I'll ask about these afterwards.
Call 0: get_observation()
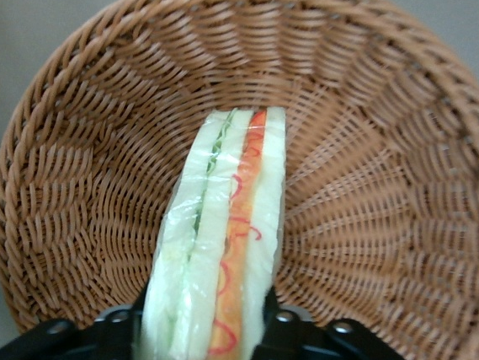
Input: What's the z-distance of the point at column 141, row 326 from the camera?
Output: 12.0 cm
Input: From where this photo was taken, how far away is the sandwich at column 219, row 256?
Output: 13.2 cm
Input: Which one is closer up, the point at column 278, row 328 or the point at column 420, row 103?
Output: The point at column 278, row 328
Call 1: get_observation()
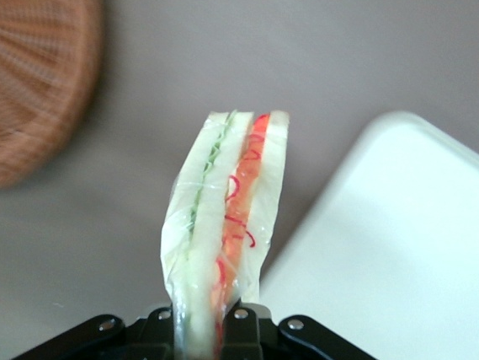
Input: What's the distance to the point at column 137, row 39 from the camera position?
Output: 28.7 cm
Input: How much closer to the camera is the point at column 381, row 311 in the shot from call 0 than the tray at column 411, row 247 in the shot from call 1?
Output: 9.2 cm
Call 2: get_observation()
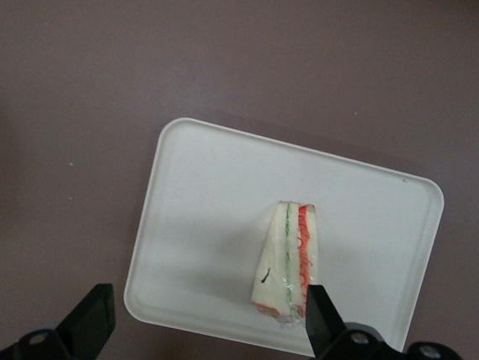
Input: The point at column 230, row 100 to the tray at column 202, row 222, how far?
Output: 15.9 cm
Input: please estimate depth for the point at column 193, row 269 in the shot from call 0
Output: 12.8 cm
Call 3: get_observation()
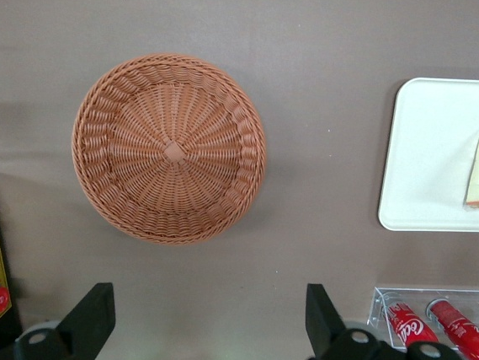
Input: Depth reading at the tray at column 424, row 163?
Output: 57.2 cm
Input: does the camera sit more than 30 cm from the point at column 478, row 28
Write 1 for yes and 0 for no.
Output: 1
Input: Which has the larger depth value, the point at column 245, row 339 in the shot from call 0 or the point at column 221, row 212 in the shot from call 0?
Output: The point at column 221, row 212 in the shot from call 0
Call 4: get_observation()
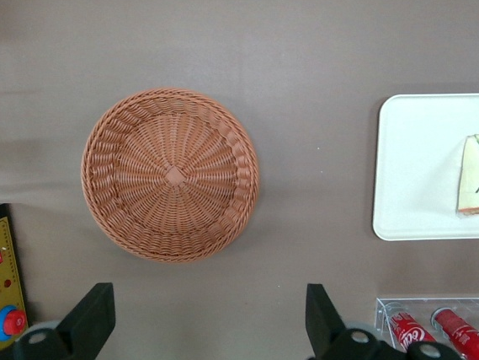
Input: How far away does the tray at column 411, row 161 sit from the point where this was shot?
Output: 59.3 cm
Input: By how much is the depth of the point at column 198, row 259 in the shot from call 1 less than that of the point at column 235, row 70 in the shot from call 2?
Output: 29.3 cm
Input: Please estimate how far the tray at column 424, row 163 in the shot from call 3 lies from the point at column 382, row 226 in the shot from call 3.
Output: 13.2 cm
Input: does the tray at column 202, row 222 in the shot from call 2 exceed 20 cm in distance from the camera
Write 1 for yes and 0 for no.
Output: 1
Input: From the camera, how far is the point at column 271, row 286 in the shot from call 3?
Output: 62.4 cm
